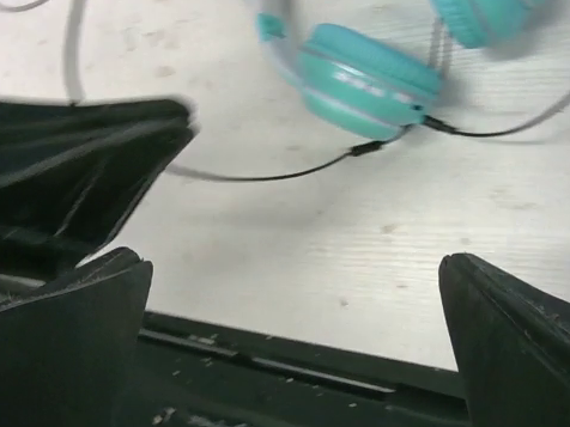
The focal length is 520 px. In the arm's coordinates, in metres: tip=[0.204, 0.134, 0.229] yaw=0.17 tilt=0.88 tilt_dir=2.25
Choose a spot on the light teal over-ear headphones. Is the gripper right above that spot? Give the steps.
Light teal over-ear headphones: at (370, 87)
Going straight down, the gripper lands at: (468, 183)
Offset right in the image ≈ -0.041 m
Offset up in the image ≈ 0.059 m
Image right, in the arm's axes = (cos(yaw), sin(yaw)) = (cos(0.17), sin(0.17)) = (0.986, 0.169)
Image up, in the arm's axes = (-sin(yaw), cos(yaw)) = (-0.169, 0.986)
Move = offset right · image right + offset up · image up = -0.041 · (0.986, 0.169) + 0.059 · (-0.169, 0.986) = (-0.050, 0.051) m
Target = tip + move = (0.204, 0.134) + (-0.050, 0.051) = (0.154, 0.185) m
Length of the move = √((-0.050)² + 0.051²) = 0.071 m
Lined up (within 0.02 m)? 0.071 ≥ 0.02, so no
